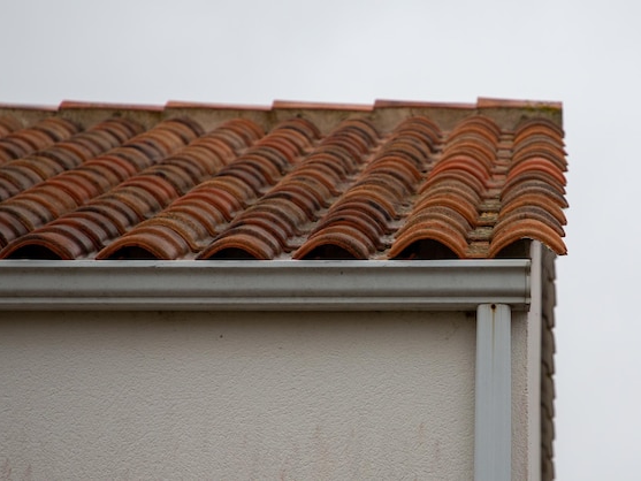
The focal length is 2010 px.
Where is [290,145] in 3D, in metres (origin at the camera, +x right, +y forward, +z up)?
(-0.17, 11.59, 0.55)

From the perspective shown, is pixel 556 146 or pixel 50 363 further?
pixel 556 146

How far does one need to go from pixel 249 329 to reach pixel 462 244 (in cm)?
91

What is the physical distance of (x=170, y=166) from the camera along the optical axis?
34.9 ft

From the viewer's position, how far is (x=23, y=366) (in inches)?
321

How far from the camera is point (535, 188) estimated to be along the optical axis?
8.78m

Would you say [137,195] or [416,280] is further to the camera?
[137,195]

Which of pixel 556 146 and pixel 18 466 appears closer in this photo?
pixel 18 466

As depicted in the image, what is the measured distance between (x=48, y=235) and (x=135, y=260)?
49 cm

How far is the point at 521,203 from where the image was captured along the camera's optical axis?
8.44 metres

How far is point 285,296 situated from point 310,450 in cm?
61

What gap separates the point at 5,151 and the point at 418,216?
391 cm

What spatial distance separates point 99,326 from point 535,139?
331 cm

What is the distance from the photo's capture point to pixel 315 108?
12782 millimetres

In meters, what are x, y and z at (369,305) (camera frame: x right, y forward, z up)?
(0.19, 7.67, -0.25)

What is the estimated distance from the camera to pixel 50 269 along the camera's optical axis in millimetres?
8007

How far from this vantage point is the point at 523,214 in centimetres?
810

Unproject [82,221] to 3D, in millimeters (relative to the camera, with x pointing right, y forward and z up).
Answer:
(-1050, 8842, 84)

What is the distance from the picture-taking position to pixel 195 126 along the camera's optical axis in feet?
41.6

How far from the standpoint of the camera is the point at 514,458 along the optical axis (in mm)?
7340

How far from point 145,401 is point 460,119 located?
4.96 metres
